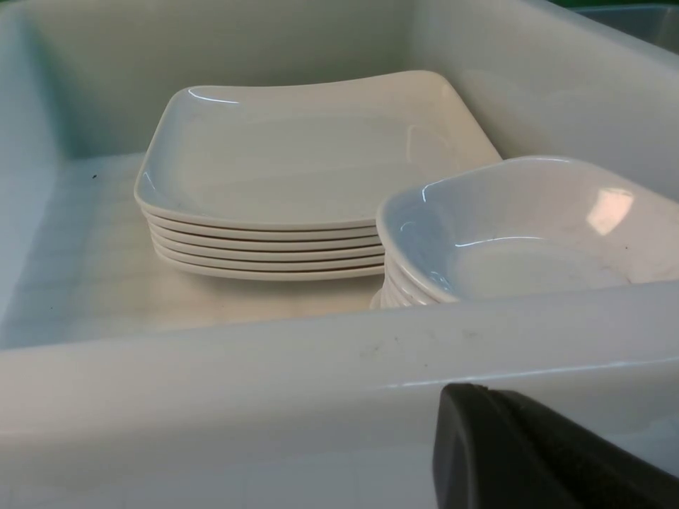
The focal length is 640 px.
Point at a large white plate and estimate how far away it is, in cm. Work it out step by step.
Pixel: (276, 158)
Opposite edges: (142, 166), (489, 141)
Apparent size = sqrt((489 - 142)^2 + (166 - 141)^2) = 348 px
True size ≈ 23.6 cm
Depth = focal length * true size / apparent size = 640 * 23.6 / 348 = 43.4 cm
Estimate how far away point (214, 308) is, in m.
0.388
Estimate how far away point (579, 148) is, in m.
0.348
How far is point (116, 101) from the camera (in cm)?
58.5
